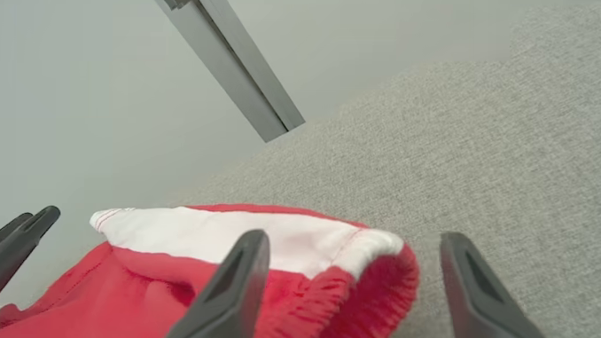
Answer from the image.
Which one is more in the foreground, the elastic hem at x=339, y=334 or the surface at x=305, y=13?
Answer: The elastic hem at x=339, y=334.
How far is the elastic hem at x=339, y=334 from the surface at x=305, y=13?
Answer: Roughly 52.6 centimetres.
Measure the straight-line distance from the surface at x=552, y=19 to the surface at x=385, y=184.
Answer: Roughly 15.8 centimetres.
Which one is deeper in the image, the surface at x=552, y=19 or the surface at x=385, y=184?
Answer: The surface at x=552, y=19.
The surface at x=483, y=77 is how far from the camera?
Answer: Roughly 25.2 centimetres.
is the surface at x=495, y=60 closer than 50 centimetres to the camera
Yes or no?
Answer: Yes.
